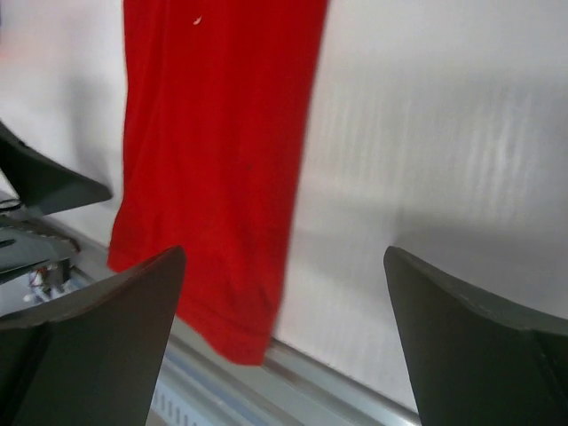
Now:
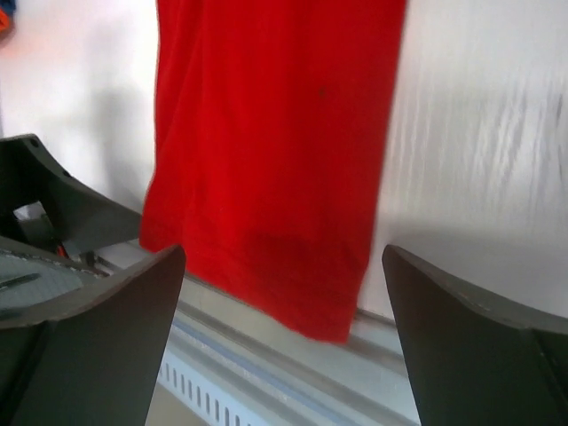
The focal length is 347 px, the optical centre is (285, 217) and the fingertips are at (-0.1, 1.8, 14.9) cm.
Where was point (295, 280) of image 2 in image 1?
[224, 313]
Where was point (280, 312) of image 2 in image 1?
[211, 338]
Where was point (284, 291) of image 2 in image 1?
[216, 321]
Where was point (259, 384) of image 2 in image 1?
[202, 391]
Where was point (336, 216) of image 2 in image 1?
[256, 266]
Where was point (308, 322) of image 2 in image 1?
[233, 347]
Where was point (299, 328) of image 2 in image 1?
[225, 353]
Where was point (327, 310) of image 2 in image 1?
[246, 340]
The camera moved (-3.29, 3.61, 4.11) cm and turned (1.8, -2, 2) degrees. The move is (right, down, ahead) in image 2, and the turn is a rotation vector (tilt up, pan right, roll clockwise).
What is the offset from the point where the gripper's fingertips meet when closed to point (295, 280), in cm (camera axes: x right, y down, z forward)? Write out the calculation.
Same point in image 1: (224, 313)
Lens distortion: small
Corrected for the turn = (224, 313) rotated by (-1.8, 2, -2) degrees = (239, 326)
Disparity in x = 239 - 295 = -56 px
Pixels from centre = 239 - 285 = -46 px
Depth = (focal length * move right - pixels from centre * move ahead) / disparity = (347 * (-3.29) - (-46) * 4.11) / (-56) = (-1141.63 - (-189.06)) / (-56) = -952.57 / (-56) = 17.0 cm
Right of the camera = (x - centre x) * depth / focal length = (295 - 285) * 17.0 / 347 = 0.5 cm
Down from the camera = (y - centre y) * depth / focal length = (280 - 217) * 17.0 / 347 = 3.1 cm
From the fingertips = (right, down, depth) - fingertips = (0.5, 3.1, 17.0) - (-0.1, 1.8, 14.9) = (0.6, 1.3, 2.1) cm
Between the fingers? no
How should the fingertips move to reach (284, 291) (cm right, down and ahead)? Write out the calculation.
Same point in image 1: (216, 321)
Lens distortion: small
Corrected for the turn = (216, 321) rotated by (-1.8, 2, -2) degrees = (232, 334)
Disparity in x = 232 - 284 = -52 px
Pixels from centre = 232 - 285 = -53 px
Depth = (focal length * move right - pixels from centre * move ahead) / disparity = (347 * (-3.29) - (-53) * 4.11) / (-52) = (-1141.63 - (-217.83)) / (-52) = -923.8 / (-52) = 17.8 cm
Right of the camera = (x - centre x) * depth / focal length = (284 - 285) * 17.8 / 347 = -0.1 cm
Down from the camera = (y - centre y) * depth / focal length = (291 - 217) * 17.8 / 347 = 3.8 cm
From the fingertips = (right, down, depth) - fingertips = (-0.1, 3.8, 17.8) - (-0.1, 1.8, 14.9) = (0.0, 2.0, 2.9) cm
Between the fingers? no
